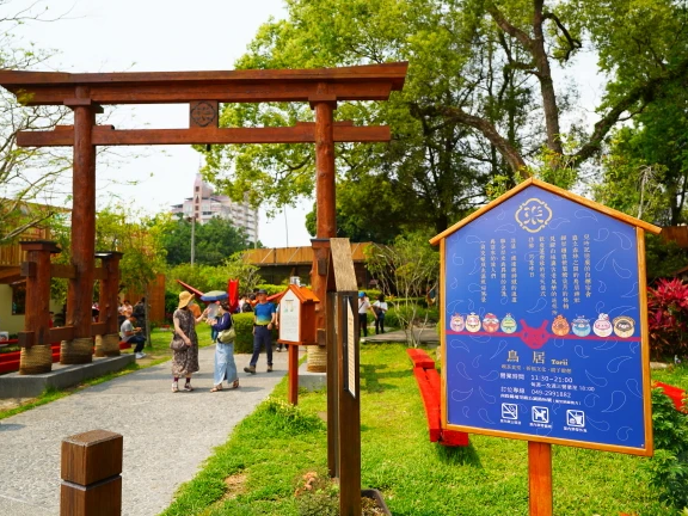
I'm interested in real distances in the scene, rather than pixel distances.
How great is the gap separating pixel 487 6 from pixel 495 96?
5.11m

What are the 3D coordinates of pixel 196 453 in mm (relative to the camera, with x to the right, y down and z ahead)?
(-1553, 2057, 5496)

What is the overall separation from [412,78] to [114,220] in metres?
10.6

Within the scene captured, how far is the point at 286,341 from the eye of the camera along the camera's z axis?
7.37m

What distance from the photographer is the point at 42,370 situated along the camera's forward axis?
887 centimetres

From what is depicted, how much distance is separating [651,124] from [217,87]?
16654 mm

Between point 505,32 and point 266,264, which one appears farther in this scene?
point 266,264

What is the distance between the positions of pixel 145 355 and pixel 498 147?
12483 mm

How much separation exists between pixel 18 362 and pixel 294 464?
7.85m

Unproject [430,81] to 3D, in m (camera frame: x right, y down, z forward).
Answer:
(2.86, -5.81, 17.17)

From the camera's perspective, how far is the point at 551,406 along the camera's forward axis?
9.01ft

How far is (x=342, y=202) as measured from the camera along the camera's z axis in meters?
19.7

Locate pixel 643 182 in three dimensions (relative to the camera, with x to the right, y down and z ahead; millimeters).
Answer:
(6398, -1621, 11111)

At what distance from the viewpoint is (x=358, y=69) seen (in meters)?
9.76

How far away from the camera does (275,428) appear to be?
20.3 ft

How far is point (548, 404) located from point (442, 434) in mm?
2563

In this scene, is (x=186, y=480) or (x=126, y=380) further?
(x=126, y=380)

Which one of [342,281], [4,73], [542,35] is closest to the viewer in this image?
[342,281]

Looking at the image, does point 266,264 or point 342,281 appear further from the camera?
point 266,264

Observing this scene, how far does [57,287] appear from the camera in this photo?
18.3 meters

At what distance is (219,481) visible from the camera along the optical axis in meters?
4.52

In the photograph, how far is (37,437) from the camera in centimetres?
611

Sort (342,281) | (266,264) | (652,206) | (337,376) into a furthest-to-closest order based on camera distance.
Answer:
(266,264) → (652,206) → (337,376) → (342,281)
